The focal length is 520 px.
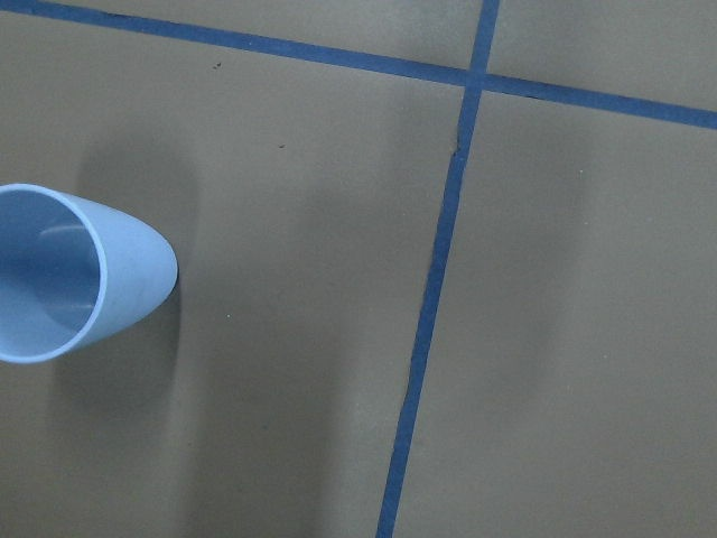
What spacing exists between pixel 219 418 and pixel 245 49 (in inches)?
9.15

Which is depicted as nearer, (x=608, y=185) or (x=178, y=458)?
(x=608, y=185)

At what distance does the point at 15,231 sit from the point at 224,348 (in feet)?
0.430

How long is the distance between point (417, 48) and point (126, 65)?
0.602ft

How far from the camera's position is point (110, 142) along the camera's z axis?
32.9cm

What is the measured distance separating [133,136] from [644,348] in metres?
0.342

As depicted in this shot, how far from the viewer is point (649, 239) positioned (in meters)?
0.310

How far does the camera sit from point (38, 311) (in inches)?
10.99

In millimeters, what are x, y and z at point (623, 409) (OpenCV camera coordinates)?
(160, 86, 314)

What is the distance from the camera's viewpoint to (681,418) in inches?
12.26

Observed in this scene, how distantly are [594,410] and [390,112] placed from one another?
0.220 metres

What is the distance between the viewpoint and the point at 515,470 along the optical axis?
0.319 m

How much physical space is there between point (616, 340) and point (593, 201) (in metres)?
0.085

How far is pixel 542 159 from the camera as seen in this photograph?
313 millimetres

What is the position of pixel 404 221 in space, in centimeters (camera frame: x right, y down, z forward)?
(2.8, -2.8, 31.9)

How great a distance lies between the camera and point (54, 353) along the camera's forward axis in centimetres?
22.8

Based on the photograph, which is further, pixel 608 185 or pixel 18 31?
pixel 18 31

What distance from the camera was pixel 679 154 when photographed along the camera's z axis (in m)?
0.308

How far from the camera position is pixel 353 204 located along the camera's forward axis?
0.321 m

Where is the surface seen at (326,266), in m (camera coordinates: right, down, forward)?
(-0.021, -0.001, 0.323)
